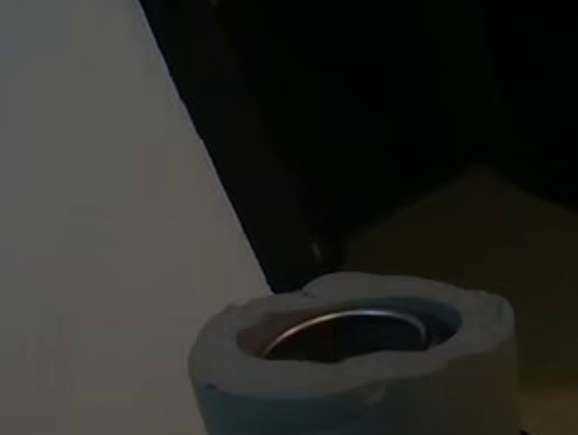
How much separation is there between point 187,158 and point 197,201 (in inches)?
0.90

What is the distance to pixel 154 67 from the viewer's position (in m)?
0.379

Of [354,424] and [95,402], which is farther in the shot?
[95,402]

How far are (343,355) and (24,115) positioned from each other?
12.46 inches

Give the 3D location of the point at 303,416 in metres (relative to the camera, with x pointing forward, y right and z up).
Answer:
(0.058, 0.001, -0.015)

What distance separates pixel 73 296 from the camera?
394 millimetres

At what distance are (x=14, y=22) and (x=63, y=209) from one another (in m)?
0.086

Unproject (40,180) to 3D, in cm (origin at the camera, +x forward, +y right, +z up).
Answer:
(37.4, -11.5, 1.7)

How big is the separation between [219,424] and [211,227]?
0.349 metres

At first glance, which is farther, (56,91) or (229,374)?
(56,91)

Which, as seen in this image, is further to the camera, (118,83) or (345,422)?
(118,83)

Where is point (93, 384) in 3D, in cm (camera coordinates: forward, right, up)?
(41.0, -10.2, -8.7)

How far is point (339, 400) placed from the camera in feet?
0.186

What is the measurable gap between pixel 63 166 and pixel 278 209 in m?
0.112

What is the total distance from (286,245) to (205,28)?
4.73 inches

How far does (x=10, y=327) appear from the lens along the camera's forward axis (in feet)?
1.265

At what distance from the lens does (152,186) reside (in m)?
0.395

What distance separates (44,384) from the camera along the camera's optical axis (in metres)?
0.399

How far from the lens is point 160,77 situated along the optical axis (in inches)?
15.00

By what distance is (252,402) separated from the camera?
0.060 m

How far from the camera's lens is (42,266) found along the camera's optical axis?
38.4 cm
